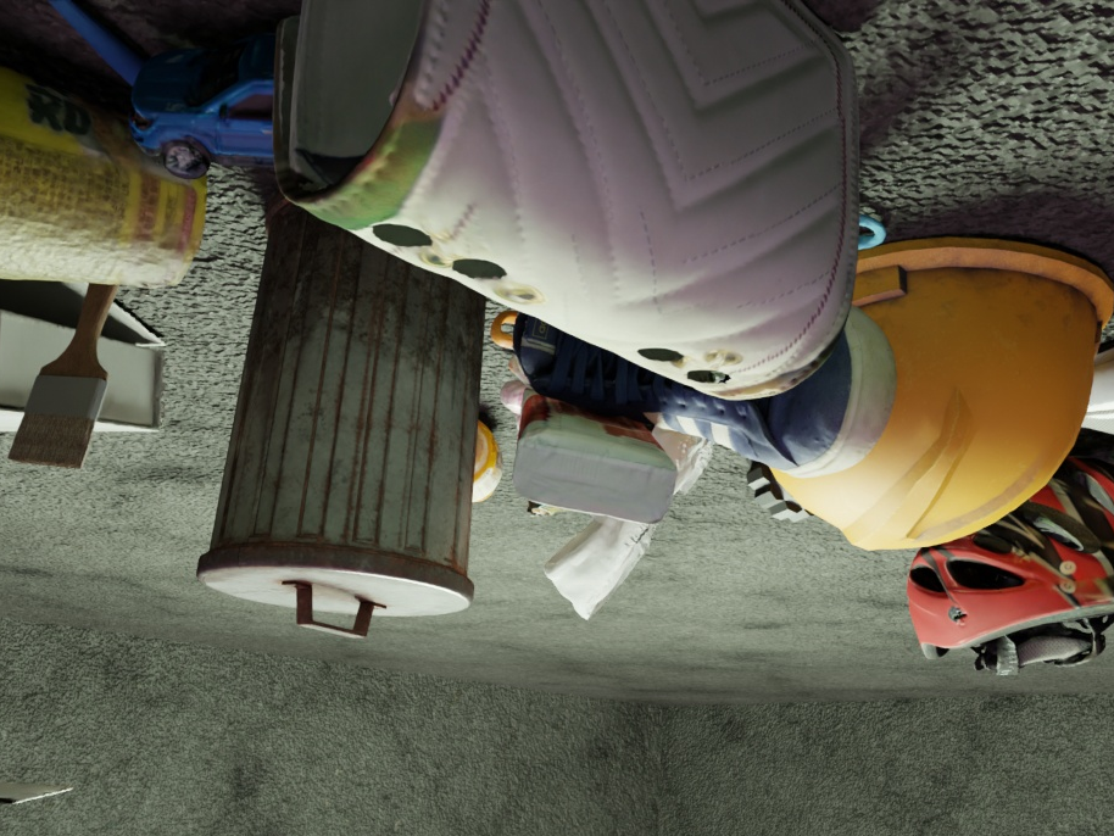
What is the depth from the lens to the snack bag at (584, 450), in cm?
62.3
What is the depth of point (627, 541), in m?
0.84
